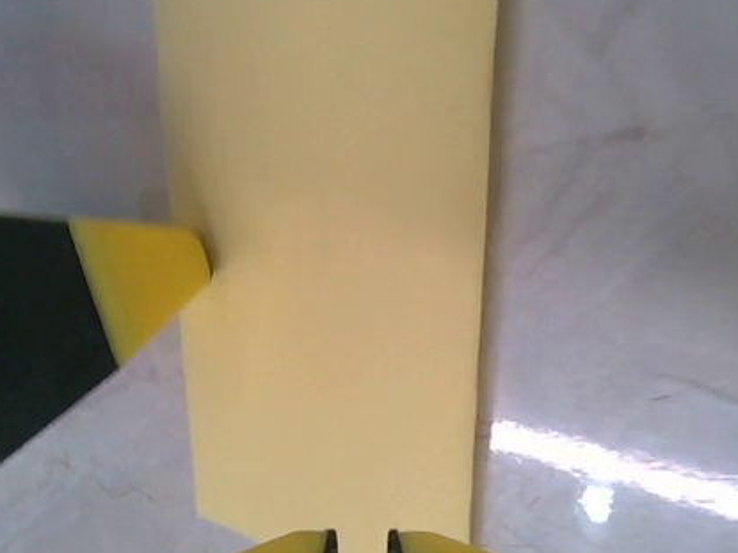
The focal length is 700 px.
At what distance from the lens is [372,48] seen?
151 mm

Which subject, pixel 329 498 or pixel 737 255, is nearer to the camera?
pixel 737 255

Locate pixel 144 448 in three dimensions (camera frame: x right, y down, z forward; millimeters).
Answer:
(-76, 59, 233)

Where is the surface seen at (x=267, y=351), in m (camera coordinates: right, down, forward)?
(-0.028, 0.020, 0.189)

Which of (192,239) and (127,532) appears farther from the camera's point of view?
(127,532)

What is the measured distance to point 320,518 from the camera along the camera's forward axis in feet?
0.628

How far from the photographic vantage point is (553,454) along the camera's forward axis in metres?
0.147

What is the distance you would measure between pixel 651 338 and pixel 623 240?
0.063ft

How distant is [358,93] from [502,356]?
0.215ft

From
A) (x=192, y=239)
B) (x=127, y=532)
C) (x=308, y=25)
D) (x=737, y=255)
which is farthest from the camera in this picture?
(x=127, y=532)

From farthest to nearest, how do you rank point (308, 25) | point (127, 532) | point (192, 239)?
point (127, 532), point (192, 239), point (308, 25)

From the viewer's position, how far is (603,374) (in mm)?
138

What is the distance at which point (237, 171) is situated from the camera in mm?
181

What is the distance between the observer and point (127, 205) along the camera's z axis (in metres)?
0.209

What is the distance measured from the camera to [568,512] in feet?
0.487

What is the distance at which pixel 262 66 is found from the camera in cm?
16.9

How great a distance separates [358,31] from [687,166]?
0.240 ft

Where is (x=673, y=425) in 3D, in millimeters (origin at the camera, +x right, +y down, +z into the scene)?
(57, 28, 132)

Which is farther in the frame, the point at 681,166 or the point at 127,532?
the point at 127,532

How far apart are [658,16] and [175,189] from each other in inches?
5.12

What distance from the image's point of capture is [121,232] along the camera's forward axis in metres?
0.161

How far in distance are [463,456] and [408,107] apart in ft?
0.259

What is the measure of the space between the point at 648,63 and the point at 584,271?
3.9 cm
